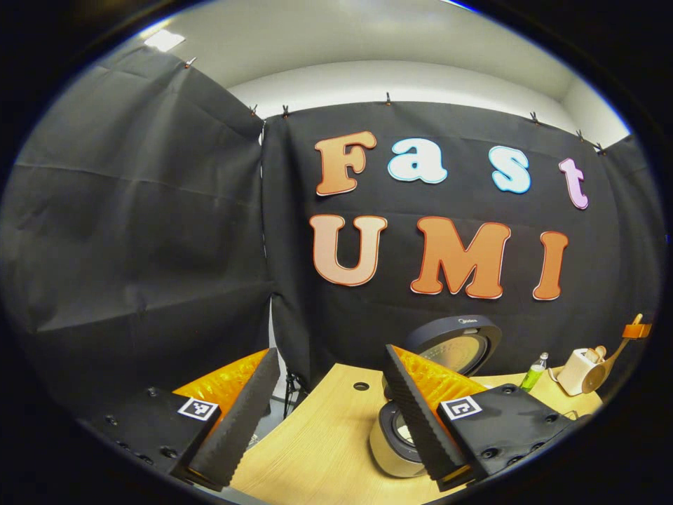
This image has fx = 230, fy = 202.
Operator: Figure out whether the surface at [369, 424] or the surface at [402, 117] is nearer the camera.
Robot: the surface at [369, 424]
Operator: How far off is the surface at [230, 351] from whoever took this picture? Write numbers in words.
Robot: seventy-six centimetres
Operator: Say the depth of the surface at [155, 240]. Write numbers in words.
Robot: forty-nine centimetres
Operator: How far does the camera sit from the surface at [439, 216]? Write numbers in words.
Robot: seventy-seven centimetres
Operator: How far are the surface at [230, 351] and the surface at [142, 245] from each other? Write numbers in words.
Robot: fifty-eight centimetres
